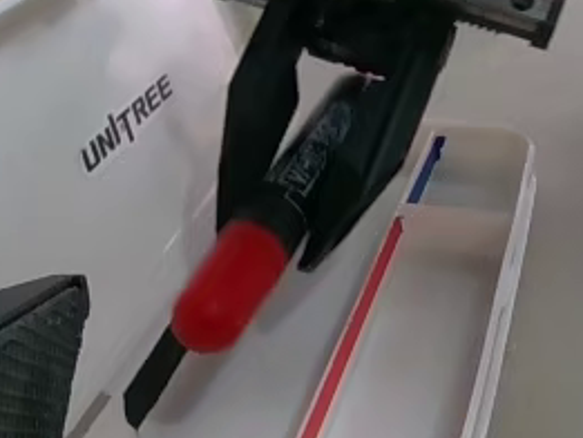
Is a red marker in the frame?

yep

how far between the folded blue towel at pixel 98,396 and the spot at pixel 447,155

not in the image

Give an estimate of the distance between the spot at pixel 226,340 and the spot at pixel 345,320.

about 5.8 centimetres

